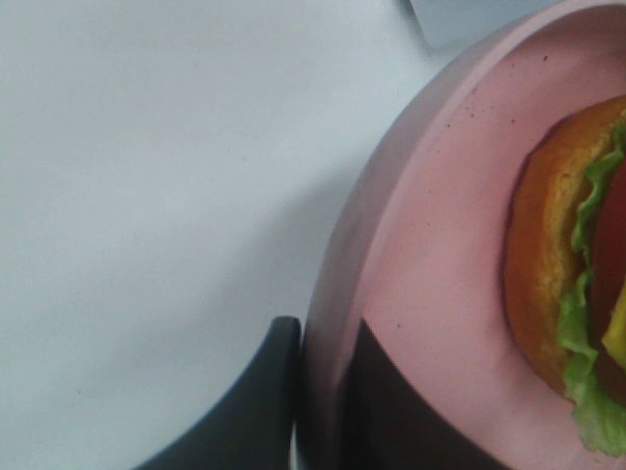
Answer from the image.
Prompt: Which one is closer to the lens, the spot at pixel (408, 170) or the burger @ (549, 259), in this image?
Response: the spot at pixel (408, 170)

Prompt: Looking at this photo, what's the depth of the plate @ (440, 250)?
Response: approx. 0.152 m

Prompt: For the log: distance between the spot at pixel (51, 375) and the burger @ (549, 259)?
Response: approx. 0.227 m

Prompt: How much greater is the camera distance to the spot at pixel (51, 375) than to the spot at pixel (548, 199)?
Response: approx. 0.104 m

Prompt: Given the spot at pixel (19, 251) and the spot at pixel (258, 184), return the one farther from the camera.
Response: the spot at pixel (258, 184)

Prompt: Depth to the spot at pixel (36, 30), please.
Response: approx. 0.243 m

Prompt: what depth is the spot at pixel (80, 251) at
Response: approx. 0.257 m

